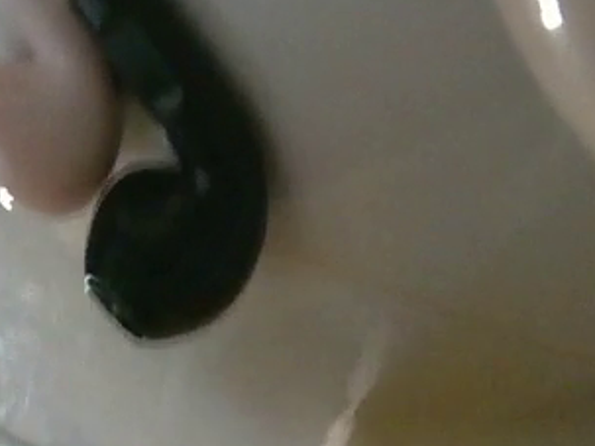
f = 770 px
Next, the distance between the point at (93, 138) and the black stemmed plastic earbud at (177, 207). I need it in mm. About 10 mm
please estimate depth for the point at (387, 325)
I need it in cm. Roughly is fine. About 8 cm
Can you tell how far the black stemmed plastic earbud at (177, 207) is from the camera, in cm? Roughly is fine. About 6 cm
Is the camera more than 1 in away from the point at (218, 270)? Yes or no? Yes
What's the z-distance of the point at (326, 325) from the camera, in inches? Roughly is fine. About 3 in
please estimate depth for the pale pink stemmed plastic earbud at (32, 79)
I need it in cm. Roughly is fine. About 6 cm
